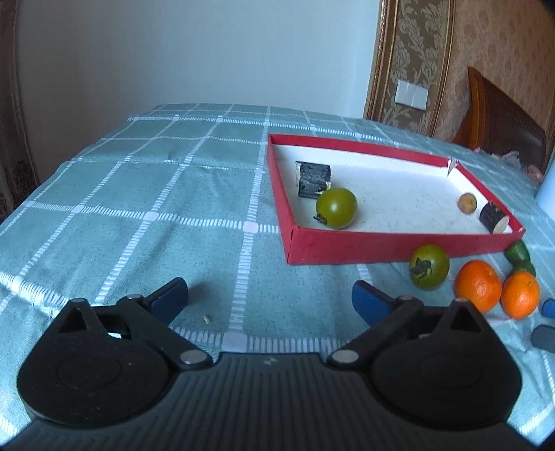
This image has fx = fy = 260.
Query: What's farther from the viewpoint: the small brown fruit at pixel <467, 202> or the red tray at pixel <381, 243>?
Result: the small brown fruit
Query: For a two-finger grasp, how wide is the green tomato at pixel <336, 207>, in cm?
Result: 3 cm
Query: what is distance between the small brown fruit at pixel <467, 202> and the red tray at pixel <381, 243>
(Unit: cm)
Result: 21 cm
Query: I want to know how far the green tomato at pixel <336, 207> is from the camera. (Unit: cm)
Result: 20 cm
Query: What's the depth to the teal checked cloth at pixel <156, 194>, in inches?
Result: 10 in
